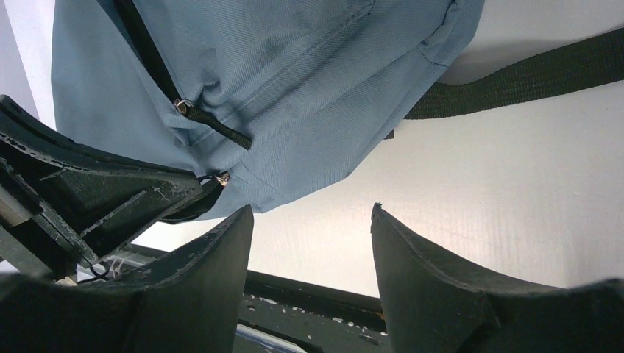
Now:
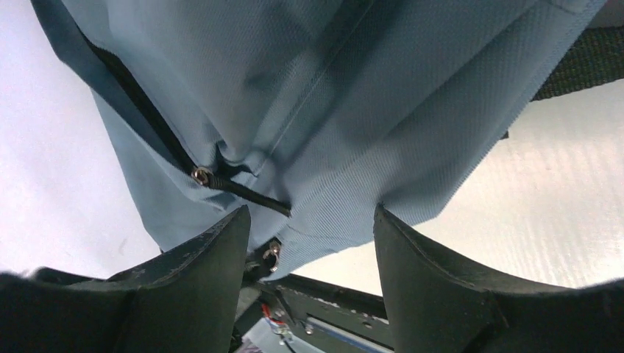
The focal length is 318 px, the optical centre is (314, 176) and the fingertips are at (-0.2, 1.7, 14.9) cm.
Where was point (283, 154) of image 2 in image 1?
[255, 106]
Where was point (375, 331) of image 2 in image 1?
[257, 313]
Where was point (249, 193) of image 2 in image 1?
[221, 127]
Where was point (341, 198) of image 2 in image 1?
[289, 146]
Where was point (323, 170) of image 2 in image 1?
[288, 118]
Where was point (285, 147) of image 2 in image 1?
[259, 101]
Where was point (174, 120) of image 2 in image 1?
[170, 60]
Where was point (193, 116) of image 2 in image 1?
[193, 61]
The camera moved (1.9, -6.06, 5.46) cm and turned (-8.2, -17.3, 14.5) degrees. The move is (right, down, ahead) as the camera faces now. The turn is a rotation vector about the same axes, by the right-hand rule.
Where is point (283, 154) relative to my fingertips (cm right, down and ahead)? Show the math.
In image 1: (255, 106)
Lens distortion: small
Without the rotation = (255, 106) rotated by (8.2, 17.3, -14.5) degrees = (329, 64)
Shift in y = 64 - 154 = -90 px
Pixels from centre = 64 - 176 = -112 px
Depth = (focal length * move down - pixels from centre * move ahead) / shift = (318 * (-6.06) - (-112) * 5.46) / (-90) = (-1927.08 - (-611.52)) / (-90) = -1315.56 / (-90) = 14.6 cm
Right of the camera = (x - centre x) * depth / focal length = (283 - 314) * 14.6 / 318 = -1.4 cm
Down from the camera = (y - centre y) * depth / focal length = (154 - 176) * 14.6 / 318 = -1.0 cm
From the fingertips = (right, down, depth) - fingertips = (-1.4, -1.0, 14.6) - (-0.2, 1.7, 14.9) = (-1.2, -2.7, -0.3) cm
Would closing now pinch that exact spot? no
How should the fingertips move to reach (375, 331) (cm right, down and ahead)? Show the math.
In image 1: (257, 313)
Lens distortion: small
Without the rotation = (257, 313) rotated by (8.2, 17.3, -14.5) degrees = (382, 260)
Shift in y = 260 - 331 = -71 px
Pixels from centre = 260 - 176 = 84 px
Depth = (focal length * move down - pixels from centre * move ahead) / shift = (318 * (-6.06) - 84 * 5.46) / (-71) = (-1927.08 - 458.64) / (-71) = -2385.72 / (-71) = 33.6 cm
Right of the camera = (x - centre x) * depth / focal length = (375 - 314) * 33.6 / 318 = 6.4 cm
Down from the camera = (y - centre y) * depth / focal length = (331 - 176) * 33.6 / 318 = 16.4 cm
From the fingertips = (right, down, depth) - fingertips = (6.4, 16.4, 33.6) - (-0.2, 1.7, 14.9) = (6.6, 14.7, 18.7) cm
Would closing now pinch that exact spot? no
